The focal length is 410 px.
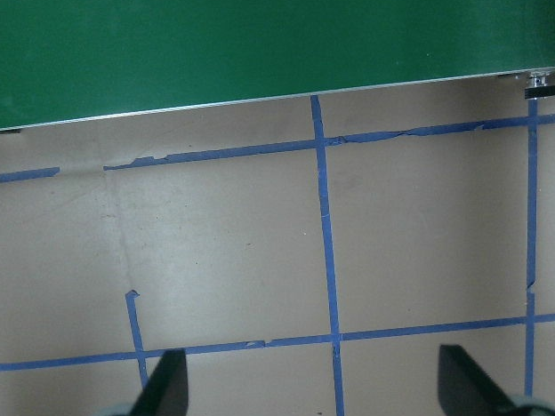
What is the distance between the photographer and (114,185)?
0.479m

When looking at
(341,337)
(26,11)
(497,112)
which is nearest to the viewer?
(26,11)

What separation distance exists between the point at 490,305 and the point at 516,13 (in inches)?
12.78

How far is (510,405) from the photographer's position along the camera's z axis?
0.110 meters

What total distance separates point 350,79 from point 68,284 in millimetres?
406

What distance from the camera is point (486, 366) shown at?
0.513 meters

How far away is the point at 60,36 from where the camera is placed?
378mm

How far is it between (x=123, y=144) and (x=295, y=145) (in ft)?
0.645

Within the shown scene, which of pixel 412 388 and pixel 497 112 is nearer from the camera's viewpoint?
pixel 497 112

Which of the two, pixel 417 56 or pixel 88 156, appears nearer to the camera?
pixel 417 56

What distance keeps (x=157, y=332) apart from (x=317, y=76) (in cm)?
35.9

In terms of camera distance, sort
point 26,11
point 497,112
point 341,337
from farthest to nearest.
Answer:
point 341,337, point 497,112, point 26,11

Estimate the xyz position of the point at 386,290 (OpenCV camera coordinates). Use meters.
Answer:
(0.132, 0.099, 0.497)

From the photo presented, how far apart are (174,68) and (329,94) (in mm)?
169

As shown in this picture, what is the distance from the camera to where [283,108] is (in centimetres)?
45.8

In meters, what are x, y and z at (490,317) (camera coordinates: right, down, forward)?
(0.261, 0.134, 0.501)

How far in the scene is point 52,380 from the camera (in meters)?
0.529

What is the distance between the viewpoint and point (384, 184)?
47.2 centimetres

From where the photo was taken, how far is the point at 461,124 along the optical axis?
45.8cm

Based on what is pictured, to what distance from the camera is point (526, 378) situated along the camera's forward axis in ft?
1.688

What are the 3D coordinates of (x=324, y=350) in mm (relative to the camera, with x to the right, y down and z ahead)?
(58, 178, 513)

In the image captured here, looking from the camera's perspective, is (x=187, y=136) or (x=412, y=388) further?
(x=412, y=388)

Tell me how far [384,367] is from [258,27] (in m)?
0.421
